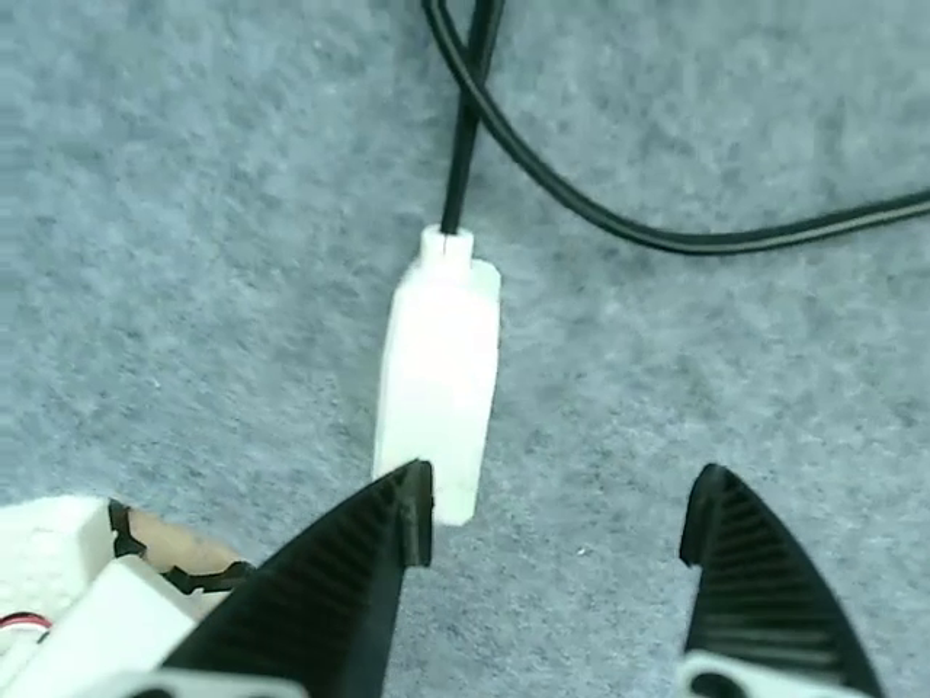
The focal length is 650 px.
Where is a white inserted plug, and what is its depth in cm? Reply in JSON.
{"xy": [443, 326], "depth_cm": 12.3}
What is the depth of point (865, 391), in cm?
14.0
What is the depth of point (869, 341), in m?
0.134
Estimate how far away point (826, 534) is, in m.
0.160
